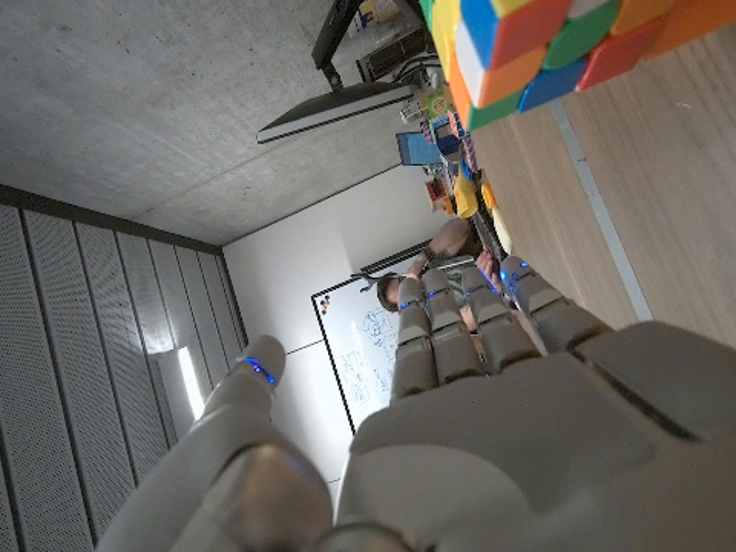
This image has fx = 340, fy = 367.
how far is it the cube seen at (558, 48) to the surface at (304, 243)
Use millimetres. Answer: 2602 mm
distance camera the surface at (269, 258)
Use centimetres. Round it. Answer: 266 cm
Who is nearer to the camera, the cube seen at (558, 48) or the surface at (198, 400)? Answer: The cube seen at (558, 48)
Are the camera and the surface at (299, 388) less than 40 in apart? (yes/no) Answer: No
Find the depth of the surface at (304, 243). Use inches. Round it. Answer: 104 in
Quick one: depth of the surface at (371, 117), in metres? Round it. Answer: 1.87 m
